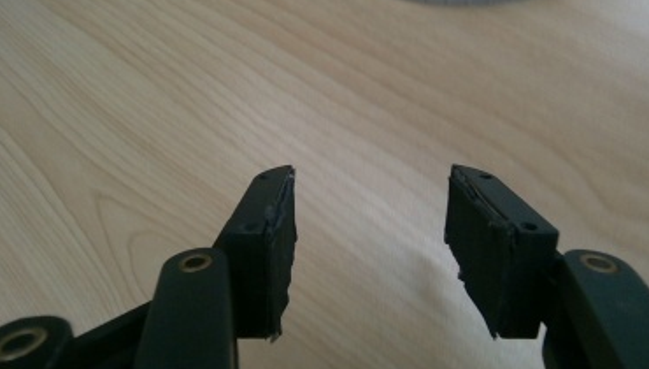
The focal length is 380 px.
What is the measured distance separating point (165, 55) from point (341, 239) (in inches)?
5.48

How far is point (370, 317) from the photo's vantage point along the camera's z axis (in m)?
0.136

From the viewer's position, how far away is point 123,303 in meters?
0.153

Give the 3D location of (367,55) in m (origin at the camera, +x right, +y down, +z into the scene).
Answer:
(0.021, -0.063, 0.183)

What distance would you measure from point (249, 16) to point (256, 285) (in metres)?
0.175

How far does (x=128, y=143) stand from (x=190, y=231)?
0.193 feet

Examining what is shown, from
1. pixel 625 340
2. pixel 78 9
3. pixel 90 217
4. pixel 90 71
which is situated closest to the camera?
pixel 625 340

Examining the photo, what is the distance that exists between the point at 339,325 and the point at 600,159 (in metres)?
0.120

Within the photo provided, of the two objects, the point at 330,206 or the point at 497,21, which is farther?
the point at 497,21

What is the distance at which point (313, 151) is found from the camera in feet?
0.546

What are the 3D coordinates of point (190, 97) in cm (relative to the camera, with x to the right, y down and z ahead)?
(-6.6, -4.3, 18.9)

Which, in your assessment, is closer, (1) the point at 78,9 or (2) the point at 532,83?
(2) the point at 532,83

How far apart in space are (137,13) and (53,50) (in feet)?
0.168

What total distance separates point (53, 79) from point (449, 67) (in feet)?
0.682

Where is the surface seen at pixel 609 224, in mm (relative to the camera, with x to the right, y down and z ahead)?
(105, 15, 135)

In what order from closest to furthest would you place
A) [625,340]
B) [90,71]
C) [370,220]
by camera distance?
[625,340] < [370,220] < [90,71]

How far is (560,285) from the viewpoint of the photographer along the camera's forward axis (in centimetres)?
6.6

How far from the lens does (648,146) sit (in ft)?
0.472

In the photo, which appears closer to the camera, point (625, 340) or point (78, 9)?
point (625, 340)

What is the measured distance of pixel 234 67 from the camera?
0.633 feet

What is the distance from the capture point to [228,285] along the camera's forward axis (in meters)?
0.062

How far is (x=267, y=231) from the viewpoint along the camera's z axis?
0.237ft

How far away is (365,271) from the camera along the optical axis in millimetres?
143
